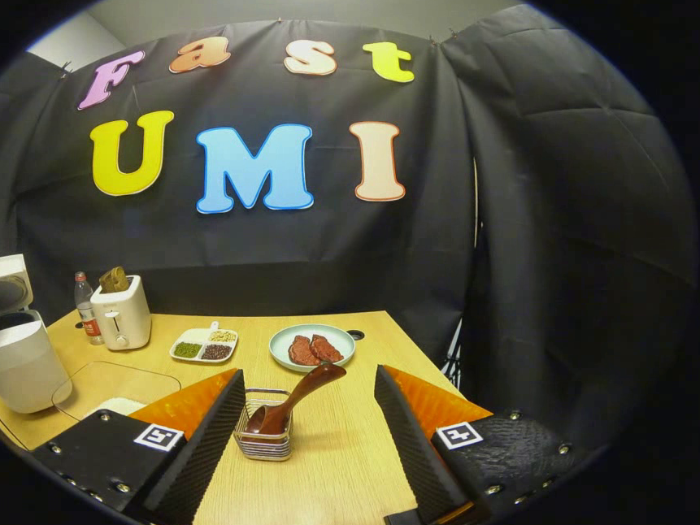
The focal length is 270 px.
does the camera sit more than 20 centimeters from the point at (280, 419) Yes
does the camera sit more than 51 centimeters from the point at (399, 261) Yes
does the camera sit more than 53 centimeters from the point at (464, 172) Yes
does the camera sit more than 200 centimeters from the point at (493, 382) No
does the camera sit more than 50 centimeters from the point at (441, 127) Yes
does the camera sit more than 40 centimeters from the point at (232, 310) Yes
